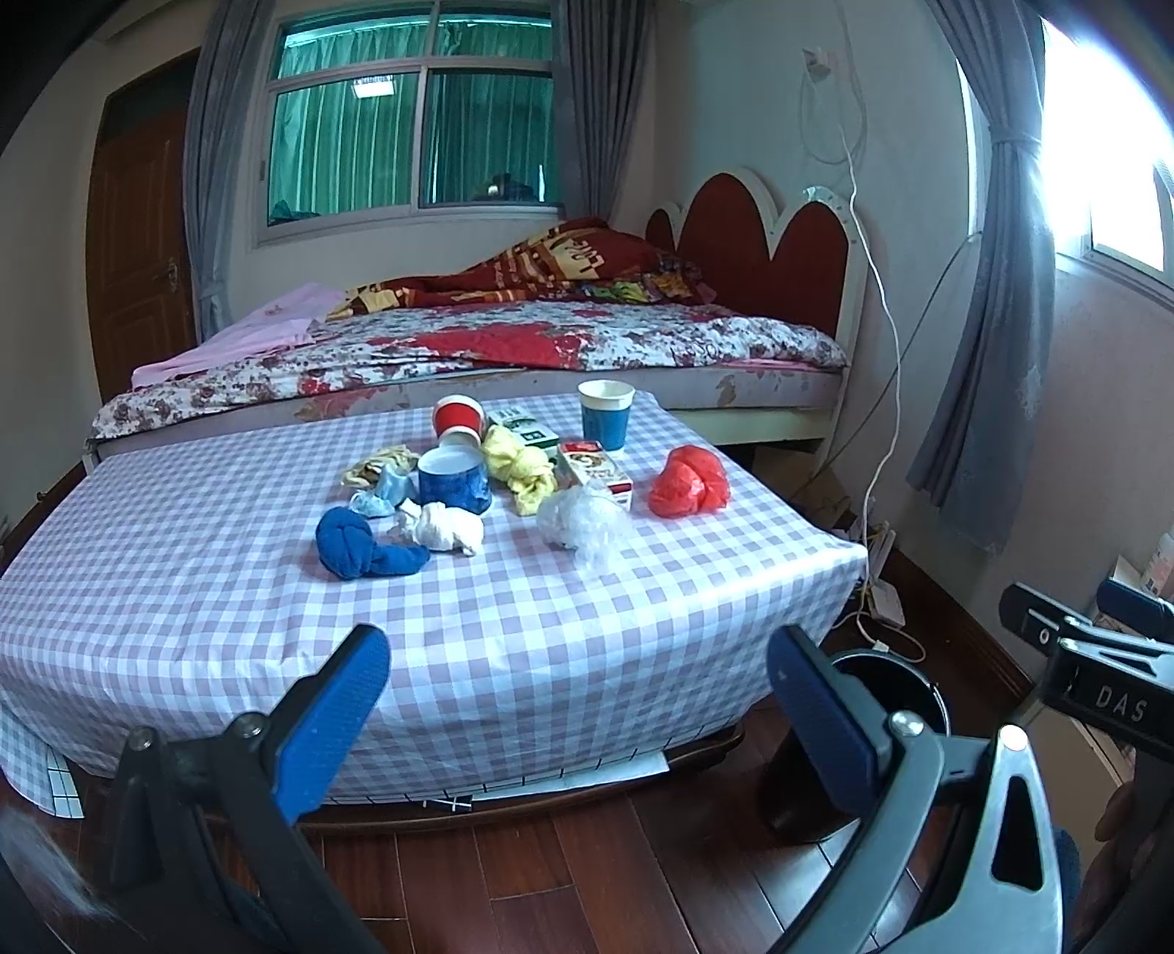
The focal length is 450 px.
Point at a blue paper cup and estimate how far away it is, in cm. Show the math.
Position in the image: (605, 402)
Opposite edges: (581, 409), (628, 418)
Apparent size = √((628 - 581)² + (418 - 409)²) = 48 px
Real size ≈ 5.7 cm
Depth = focal length × real size / apparent size = 450 × 5.7 / 48 = 53.4 cm
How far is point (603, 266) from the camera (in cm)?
148.4
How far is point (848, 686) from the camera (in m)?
0.080
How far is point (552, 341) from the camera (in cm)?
84.3
